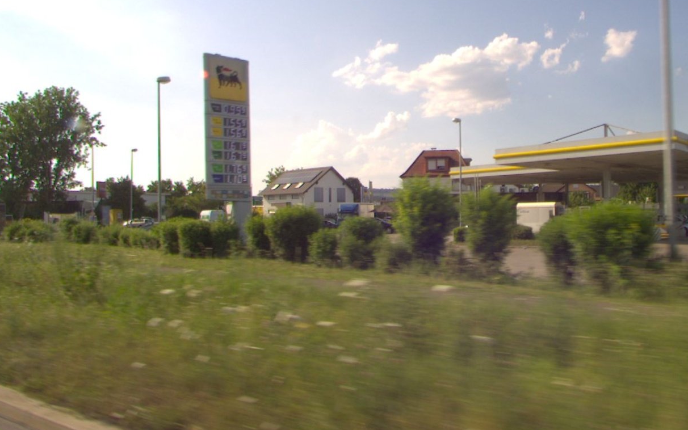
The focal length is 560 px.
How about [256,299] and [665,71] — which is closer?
[256,299]

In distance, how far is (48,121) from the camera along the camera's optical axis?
75.4 metres

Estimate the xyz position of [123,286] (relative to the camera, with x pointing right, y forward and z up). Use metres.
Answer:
(-2.80, 7.68, -0.89)

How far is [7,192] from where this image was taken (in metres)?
75.3

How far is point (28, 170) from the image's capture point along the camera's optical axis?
74842 mm

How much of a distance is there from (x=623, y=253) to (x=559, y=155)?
80.3 ft

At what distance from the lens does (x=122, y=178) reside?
7494 centimetres

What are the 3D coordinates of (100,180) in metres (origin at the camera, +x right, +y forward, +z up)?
(-30.28, 75.43, 4.22)

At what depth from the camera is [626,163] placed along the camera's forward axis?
35149mm

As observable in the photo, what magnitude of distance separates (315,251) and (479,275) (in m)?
5.02

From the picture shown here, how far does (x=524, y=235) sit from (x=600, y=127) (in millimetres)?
10013

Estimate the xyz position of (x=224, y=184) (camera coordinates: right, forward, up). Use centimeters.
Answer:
(-412, 2038, 103)

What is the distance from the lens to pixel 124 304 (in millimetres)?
7029

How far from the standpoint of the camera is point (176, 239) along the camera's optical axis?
20698 millimetres

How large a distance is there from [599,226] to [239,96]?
14.7 meters

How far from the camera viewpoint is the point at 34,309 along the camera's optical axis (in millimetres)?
7851

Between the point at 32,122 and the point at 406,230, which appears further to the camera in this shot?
the point at 32,122

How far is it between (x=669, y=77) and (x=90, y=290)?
9.97 metres

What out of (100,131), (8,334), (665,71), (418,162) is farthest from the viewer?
(100,131)

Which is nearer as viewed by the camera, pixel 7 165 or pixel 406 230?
pixel 406 230

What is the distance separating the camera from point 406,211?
1331cm

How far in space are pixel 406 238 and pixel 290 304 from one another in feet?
20.6

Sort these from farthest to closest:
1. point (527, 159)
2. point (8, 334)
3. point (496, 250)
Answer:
point (527, 159) > point (496, 250) > point (8, 334)
